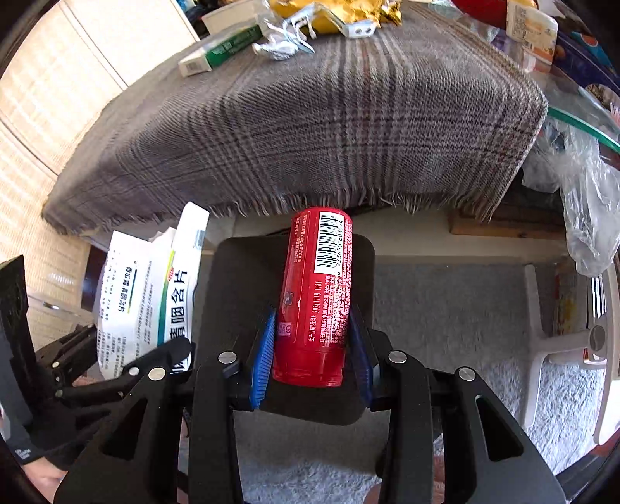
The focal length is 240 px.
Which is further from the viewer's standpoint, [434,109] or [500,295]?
[500,295]

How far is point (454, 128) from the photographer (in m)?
0.134

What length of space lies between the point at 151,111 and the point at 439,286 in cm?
53.5

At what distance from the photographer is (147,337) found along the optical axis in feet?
0.418

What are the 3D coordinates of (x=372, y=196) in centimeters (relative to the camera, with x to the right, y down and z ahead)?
(6.6, -6.1, 23.8)

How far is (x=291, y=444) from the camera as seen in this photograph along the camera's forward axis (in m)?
0.363

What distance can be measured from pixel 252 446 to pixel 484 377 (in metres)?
0.492

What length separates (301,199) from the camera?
256mm

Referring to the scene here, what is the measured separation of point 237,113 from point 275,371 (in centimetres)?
17.2

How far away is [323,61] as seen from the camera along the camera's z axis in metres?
0.133

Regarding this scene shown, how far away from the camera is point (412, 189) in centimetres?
20.9

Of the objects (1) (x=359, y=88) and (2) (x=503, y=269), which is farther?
(2) (x=503, y=269)

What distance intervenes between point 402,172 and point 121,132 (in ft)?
1.107

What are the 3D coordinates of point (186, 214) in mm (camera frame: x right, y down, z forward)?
(-81, -27, 142)

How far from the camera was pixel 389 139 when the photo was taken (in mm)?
161

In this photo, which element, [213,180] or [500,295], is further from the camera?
[500,295]

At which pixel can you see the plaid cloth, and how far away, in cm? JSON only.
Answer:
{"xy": [310, 128], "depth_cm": 16.1}

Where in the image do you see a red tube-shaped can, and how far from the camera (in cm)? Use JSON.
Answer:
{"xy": [316, 294], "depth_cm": 10.8}

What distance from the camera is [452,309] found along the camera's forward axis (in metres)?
0.385
